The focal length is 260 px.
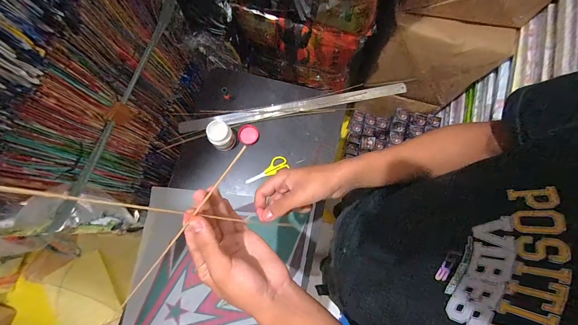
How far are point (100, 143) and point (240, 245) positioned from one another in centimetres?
44.4

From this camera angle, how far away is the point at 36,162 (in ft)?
1.427

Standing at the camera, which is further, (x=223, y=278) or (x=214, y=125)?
(x=214, y=125)

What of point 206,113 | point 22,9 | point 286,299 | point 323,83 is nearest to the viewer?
point 286,299

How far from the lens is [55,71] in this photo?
414mm

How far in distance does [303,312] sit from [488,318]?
0.571ft

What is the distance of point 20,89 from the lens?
0.371m

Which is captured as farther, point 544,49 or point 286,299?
point 544,49

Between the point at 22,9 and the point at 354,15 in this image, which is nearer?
the point at 22,9

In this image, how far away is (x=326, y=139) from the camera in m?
0.686

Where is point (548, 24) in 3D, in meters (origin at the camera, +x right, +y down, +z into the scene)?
(0.722, -0.383, 0.720)

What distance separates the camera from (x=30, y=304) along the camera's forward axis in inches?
53.62

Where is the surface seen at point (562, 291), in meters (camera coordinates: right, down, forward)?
(0.166, 0.078, 0.157)

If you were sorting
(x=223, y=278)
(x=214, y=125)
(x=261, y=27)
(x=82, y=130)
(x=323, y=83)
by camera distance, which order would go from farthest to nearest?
(x=323, y=83), (x=261, y=27), (x=214, y=125), (x=82, y=130), (x=223, y=278)

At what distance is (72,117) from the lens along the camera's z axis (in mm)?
471

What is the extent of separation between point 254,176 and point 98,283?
116.9 cm

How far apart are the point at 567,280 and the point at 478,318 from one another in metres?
0.058

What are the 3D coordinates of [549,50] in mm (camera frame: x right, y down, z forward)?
(714, -307, 711)

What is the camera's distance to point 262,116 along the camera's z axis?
0.699m

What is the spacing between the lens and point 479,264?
8.27 inches

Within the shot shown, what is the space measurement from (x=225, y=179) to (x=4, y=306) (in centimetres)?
155.3

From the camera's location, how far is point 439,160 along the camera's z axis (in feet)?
1.232

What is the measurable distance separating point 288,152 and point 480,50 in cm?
68.8
